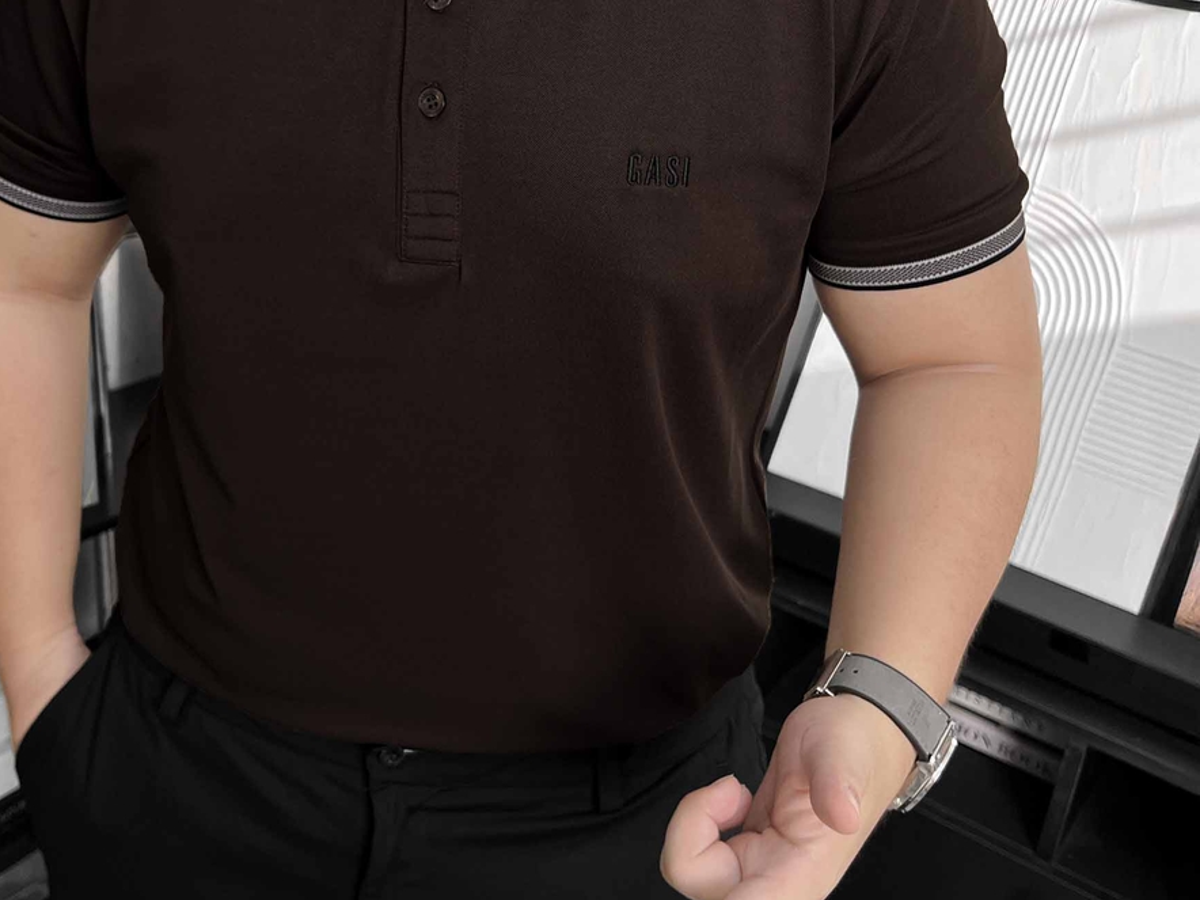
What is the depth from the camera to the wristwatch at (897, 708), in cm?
63.0
